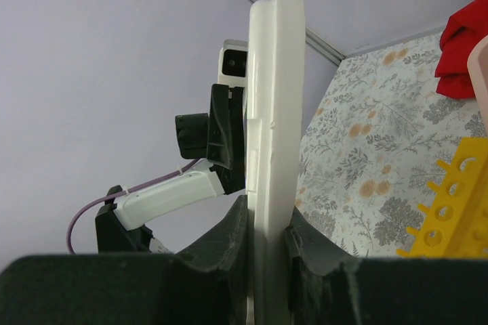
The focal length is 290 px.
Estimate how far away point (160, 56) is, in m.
0.80
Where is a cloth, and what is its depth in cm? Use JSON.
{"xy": [453, 82], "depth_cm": 48.8}
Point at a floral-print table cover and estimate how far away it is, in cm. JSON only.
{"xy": [387, 126], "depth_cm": 62.3}
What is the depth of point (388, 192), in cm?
54.5
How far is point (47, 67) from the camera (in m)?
0.72
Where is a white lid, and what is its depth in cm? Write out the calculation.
Location: (277, 30)
Edge pixels: (247, 161), (298, 162)
Size in the image = √((298 - 247)² + (162 - 161)²) = 51 px
Actual size ≈ 1.9 cm
Depth = focal length · actual size / size in the image = 290 · 1.9 / 51 = 10.8 cm
